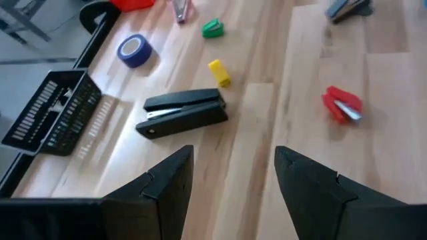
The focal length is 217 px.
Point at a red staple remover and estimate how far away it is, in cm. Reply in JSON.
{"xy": [342, 105], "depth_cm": 22.5}
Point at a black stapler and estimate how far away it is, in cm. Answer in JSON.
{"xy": [181, 114], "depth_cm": 27.0}
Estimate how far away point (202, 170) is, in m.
0.26
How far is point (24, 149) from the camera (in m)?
0.35
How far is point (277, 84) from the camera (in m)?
0.28
